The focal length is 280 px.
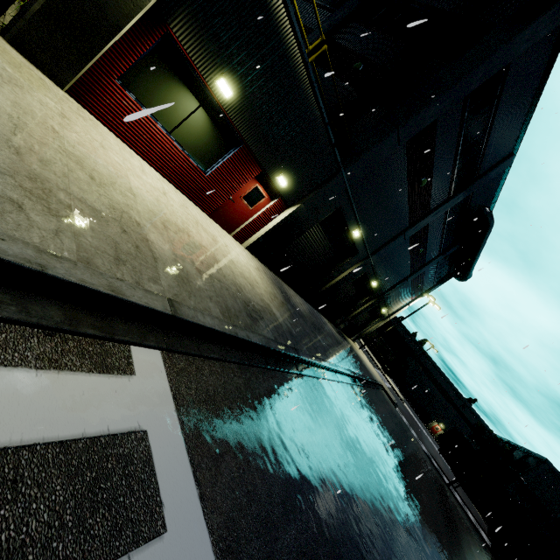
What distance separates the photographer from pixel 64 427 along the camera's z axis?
2148mm

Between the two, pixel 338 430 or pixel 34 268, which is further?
pixel 338 430

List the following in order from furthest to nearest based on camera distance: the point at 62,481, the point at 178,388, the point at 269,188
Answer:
1. the point at 269,188
2. the point at 178,388
3. the point at 62,481

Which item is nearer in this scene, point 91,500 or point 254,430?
point 91,500

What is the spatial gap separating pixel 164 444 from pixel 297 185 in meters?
9.60

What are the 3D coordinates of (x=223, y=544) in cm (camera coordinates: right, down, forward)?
(-54, 252, 266)

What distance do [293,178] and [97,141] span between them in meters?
6.38

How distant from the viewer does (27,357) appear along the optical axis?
2238 mm

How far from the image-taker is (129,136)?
6.92m

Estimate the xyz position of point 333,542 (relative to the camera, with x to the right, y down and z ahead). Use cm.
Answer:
(82, 397, 424)

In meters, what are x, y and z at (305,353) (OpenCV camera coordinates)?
(0.83, 2.37, 8.97)

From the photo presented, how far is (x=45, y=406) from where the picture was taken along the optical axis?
213cm

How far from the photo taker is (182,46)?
6105mm

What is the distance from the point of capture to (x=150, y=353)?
11.3ft

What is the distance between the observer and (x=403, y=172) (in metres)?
13.1

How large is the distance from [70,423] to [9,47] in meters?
6.45

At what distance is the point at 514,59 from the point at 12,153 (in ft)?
53.0

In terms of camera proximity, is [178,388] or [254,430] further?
[254,430]

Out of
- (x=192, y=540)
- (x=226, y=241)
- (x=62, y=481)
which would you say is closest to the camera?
(x=62, y=481)

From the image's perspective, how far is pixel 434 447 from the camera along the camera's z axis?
140ft

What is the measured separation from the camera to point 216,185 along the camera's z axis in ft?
29.7

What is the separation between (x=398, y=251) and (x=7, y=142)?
19.8 metres

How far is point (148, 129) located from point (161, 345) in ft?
19.6
